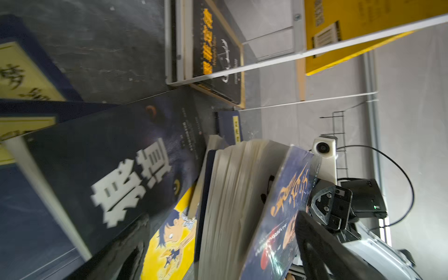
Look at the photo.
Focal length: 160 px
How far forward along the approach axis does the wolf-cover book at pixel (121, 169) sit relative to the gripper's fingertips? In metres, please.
0.06 m.

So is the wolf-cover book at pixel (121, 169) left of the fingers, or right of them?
Left.

